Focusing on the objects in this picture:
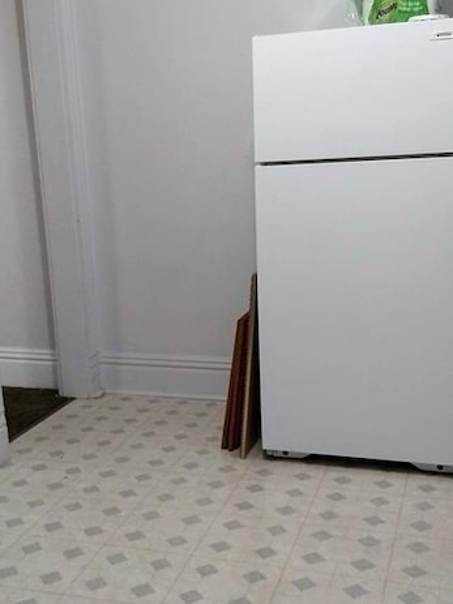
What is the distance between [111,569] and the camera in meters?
2.52

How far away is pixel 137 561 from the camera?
257 cm

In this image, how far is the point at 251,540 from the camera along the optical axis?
2686 millimetres

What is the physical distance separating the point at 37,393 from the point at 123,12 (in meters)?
1.91

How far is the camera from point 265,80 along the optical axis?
3.02m

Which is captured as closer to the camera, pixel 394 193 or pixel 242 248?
pixel 394 193

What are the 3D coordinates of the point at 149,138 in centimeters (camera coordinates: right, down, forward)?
(-36, -76, 396)

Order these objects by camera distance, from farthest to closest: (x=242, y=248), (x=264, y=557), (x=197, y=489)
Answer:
(x=242, y=248)
(x=197, y=489)
(x=264, y=557)

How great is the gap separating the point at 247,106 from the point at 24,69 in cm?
112

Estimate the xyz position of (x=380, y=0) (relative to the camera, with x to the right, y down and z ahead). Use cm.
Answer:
(56, -110, 314)

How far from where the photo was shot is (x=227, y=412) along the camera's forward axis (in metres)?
3.48

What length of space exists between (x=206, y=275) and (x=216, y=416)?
26.6 inches

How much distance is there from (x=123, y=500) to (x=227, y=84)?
1917 mm

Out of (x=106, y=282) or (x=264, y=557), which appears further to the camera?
(x=106, y=282)

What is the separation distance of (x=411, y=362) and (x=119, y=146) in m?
1.79

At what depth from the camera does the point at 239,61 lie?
377cm

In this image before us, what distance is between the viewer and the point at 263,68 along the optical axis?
301 cm

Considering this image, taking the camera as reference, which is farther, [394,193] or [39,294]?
[39,294]

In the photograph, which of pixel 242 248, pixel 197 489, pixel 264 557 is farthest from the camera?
pixel 242 248

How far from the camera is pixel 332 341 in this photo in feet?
10.2

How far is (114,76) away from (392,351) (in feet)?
6.21

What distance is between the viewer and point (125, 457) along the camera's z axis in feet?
11.2

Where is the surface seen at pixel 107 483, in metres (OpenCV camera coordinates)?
(-0.46, 0.70, 3.17)
